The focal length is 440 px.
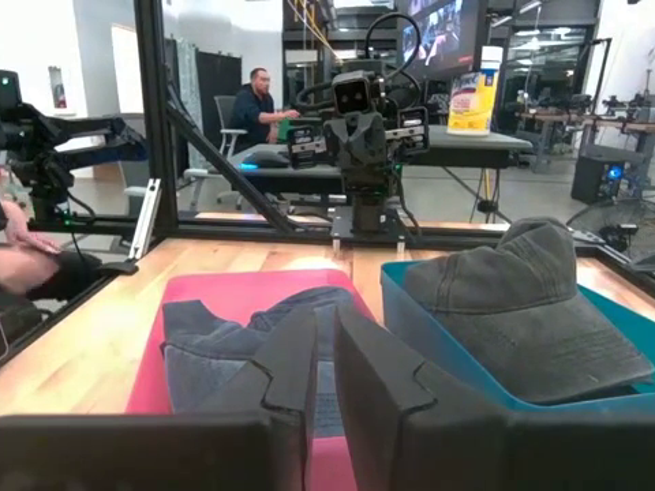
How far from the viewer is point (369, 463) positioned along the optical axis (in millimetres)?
79

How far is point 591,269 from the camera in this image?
0.705 meters

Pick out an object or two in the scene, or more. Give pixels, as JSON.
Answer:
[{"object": "denim hat", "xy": [227, 347]}, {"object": "grey hat", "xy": [527, 307]}]

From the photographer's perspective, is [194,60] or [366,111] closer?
[366,111]

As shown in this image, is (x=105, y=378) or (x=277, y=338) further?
(x=105, y=378)

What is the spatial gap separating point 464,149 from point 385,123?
0.539 metres

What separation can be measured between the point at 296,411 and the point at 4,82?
85.7 cm

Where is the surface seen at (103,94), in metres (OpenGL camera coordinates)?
(-2.562, 1.722, -4.768)

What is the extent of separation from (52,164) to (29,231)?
0.457 feet

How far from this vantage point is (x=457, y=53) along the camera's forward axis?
3.489 feet

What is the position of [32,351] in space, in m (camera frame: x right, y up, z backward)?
(-0.306, -0.110, -0.424)

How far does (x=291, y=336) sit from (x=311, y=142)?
0.544 m

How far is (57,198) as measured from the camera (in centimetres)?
78.3

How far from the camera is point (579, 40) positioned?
15.553ft

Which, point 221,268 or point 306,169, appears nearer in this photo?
point 221,268

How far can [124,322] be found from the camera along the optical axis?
489 mm

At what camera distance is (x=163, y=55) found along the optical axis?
2.254 feet

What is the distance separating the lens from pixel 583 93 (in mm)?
4808
